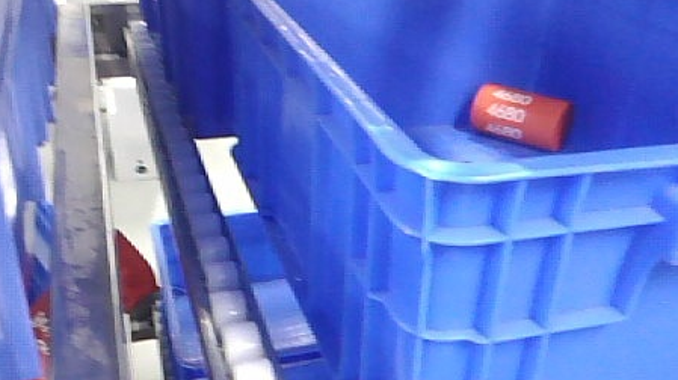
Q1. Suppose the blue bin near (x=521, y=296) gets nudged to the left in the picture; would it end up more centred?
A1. Yes

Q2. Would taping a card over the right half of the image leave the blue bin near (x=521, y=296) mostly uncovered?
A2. No

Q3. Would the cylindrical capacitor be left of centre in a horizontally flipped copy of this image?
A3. Yes

